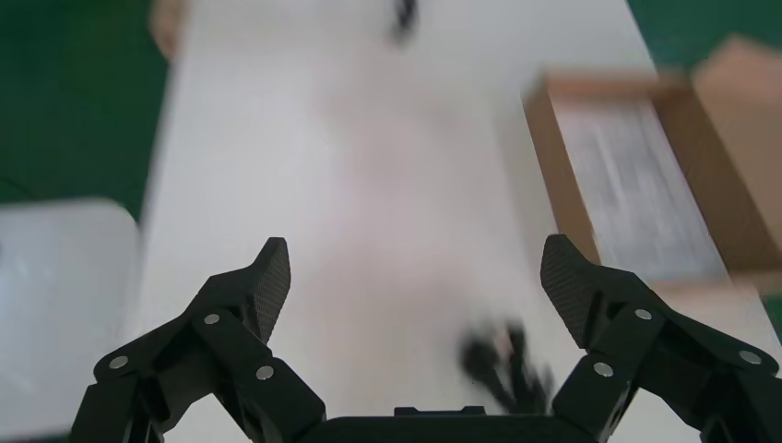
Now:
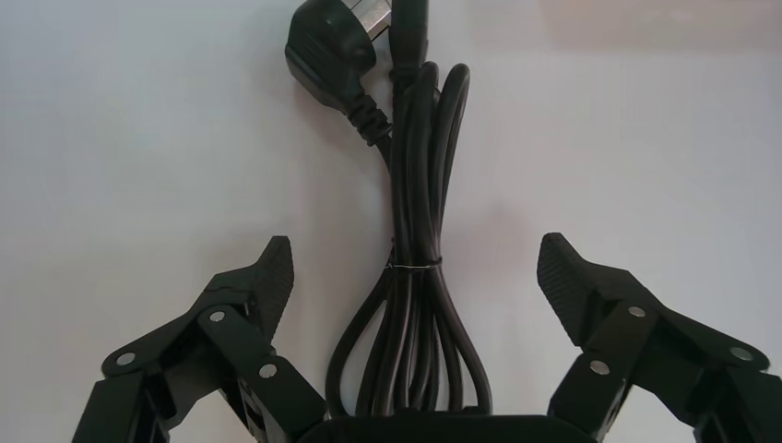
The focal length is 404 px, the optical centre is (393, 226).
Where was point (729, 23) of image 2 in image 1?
[698, 307]
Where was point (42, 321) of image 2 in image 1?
out of view
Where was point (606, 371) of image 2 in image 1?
on the gripper
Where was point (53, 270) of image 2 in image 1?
out of view
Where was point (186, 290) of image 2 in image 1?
out of view
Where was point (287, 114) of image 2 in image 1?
[456, 389]
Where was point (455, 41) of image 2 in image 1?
[537, 339]
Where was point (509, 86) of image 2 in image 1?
[570, 362]
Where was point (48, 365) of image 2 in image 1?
out of view
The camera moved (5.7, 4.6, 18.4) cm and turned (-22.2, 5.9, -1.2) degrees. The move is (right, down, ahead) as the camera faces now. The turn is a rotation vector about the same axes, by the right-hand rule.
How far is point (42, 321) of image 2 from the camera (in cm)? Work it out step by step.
Match in image 1: out of view, so can't triangulate
Depth ≈ 14.2 cm
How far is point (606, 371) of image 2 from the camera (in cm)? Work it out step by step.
Match in image 1: it moves with the camera, so can't triangulate
Depth ≈ 8.0 cm
